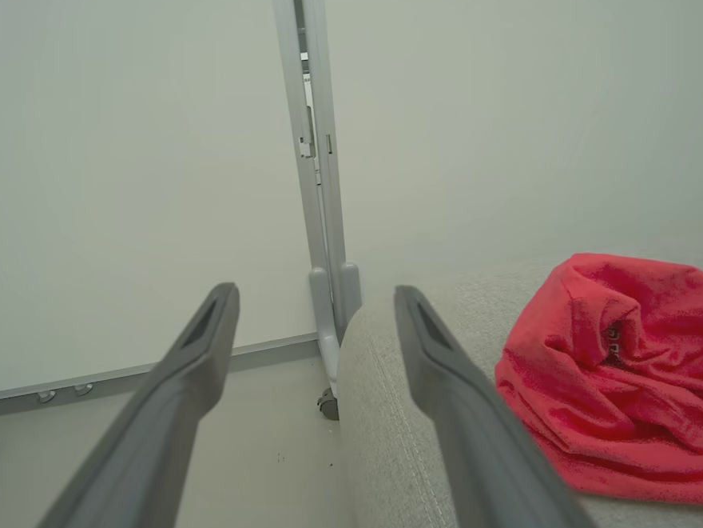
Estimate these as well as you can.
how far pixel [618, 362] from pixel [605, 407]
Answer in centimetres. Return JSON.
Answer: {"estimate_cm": 4.1}
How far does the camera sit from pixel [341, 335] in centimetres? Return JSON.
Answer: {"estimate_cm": 86.1}
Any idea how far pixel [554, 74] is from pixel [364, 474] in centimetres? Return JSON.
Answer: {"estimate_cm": 77.5}
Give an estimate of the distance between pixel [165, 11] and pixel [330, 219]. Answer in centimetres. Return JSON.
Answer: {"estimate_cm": 44.9}
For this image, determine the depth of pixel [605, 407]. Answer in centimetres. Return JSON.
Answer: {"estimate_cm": 23.7}
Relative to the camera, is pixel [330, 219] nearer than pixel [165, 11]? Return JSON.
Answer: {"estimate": false}
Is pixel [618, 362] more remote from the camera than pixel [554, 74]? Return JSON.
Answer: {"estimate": false}
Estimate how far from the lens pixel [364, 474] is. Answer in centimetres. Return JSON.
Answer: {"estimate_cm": 34.2}
